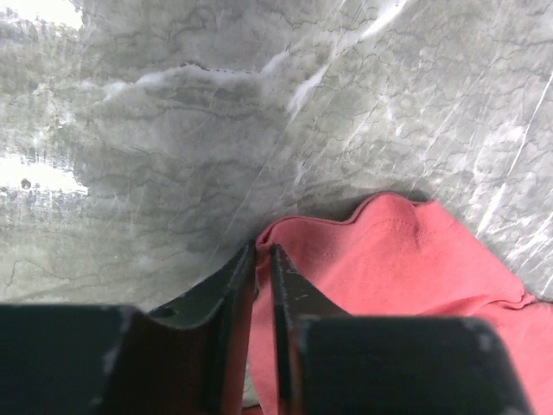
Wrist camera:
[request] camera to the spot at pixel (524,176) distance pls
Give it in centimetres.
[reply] Approximately 19.5 cm.
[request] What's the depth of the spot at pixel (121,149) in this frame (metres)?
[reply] It's 0.115 m away.
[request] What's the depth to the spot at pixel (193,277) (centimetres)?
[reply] Roughly 14.9 cm.
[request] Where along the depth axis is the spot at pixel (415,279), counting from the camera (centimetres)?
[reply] Around 19.4 cm.
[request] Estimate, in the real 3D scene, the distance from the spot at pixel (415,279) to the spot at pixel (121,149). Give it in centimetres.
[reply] I'd say 16.6 cm.
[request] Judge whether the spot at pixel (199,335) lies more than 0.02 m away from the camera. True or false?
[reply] true
